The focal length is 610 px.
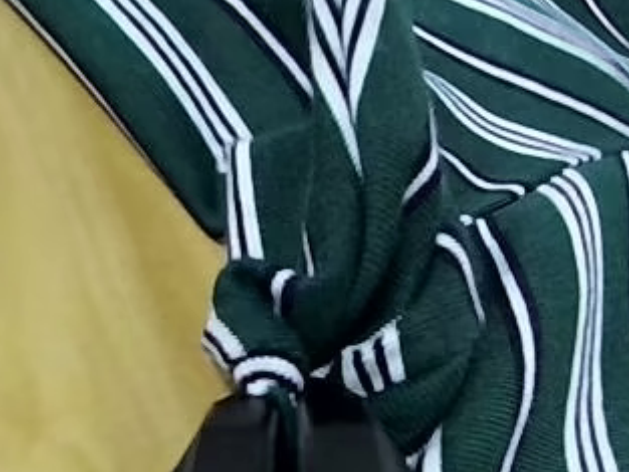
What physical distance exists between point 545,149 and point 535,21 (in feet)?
0.177

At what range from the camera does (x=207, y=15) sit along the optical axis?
0.168m

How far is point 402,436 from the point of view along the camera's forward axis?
95 millimetres

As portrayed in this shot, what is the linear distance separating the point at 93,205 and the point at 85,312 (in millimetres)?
28

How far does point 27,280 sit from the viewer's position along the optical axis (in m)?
0.116

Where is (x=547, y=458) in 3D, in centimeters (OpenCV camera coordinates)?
(4.2, 4.0, 10.6)

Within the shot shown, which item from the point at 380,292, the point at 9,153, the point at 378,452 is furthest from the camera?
the point at 9,153

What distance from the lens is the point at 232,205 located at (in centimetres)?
12.7

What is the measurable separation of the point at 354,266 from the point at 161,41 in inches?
3.54

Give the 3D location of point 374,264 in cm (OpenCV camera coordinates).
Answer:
(1.0, 0.5, 10.2)

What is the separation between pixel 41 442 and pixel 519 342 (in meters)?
0.087

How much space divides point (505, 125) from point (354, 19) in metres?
0.073

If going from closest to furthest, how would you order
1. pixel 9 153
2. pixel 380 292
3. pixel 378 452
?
pixel 378 452, pixel 380 292, pixel 9 153

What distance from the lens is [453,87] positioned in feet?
0.570

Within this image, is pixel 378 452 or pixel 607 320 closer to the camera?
pixel 378 452

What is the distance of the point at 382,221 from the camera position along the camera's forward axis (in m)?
0.103

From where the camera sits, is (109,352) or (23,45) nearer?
(109,352)

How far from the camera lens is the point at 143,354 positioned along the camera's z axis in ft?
0.352

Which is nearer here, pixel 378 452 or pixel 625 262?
pixel 378 452

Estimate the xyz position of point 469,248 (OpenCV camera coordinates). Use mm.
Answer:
(29, 2, 116)

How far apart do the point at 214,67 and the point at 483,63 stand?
76 millimetres

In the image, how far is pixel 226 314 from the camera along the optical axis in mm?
101

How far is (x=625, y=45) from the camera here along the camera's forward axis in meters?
0.237
